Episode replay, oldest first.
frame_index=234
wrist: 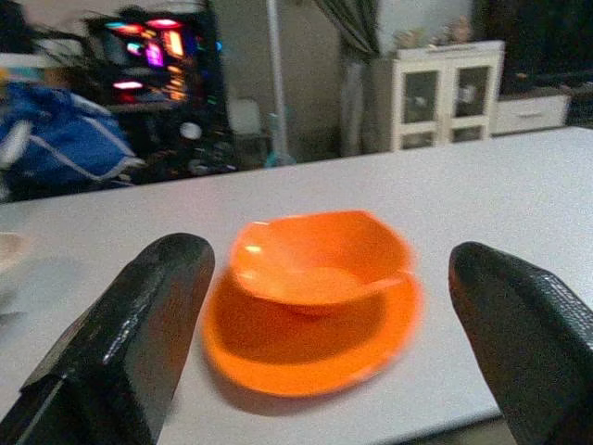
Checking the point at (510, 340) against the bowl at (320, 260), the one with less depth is the point at (510, 340).
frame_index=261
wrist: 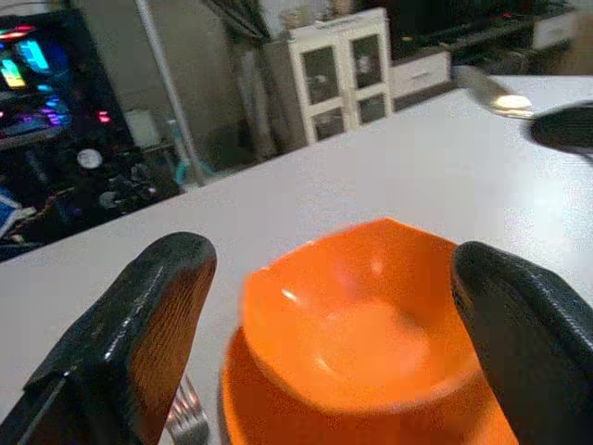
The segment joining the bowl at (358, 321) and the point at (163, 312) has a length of 27 cm.
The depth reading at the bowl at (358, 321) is 32 cm.
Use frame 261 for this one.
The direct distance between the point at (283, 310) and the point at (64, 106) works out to 103 cm.
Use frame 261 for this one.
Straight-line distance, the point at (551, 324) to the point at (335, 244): 28 cm.
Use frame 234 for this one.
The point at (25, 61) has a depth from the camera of 94 cm.
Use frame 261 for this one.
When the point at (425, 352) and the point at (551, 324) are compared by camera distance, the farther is the point at (425, 352).
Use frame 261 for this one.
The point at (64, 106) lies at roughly 102 cm from the camera.
